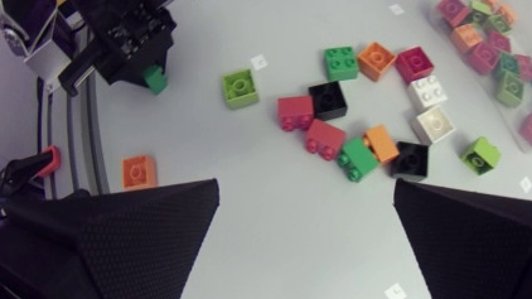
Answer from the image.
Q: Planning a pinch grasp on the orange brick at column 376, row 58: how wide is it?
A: About 0.035 m across.
